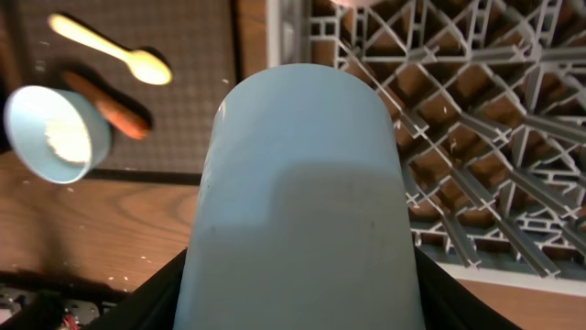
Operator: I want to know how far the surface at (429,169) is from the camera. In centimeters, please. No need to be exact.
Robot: Approximately 30 cm.
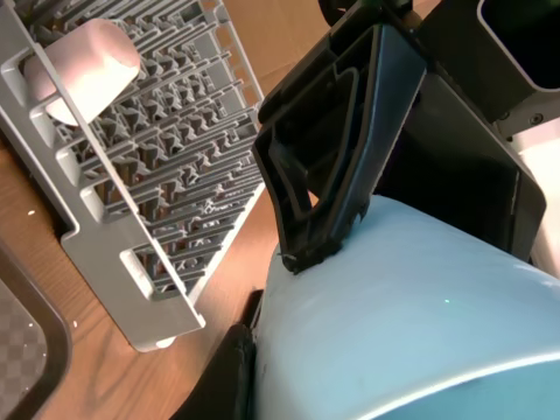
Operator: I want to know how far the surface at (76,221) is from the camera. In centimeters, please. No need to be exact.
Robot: Approximately 35 cm.
